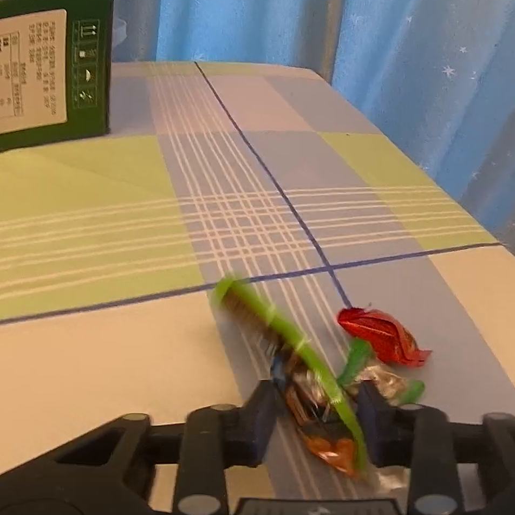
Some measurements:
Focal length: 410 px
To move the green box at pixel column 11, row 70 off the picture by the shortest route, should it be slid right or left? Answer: Left.
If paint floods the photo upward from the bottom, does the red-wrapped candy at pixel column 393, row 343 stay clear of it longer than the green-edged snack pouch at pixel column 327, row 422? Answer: Yes.
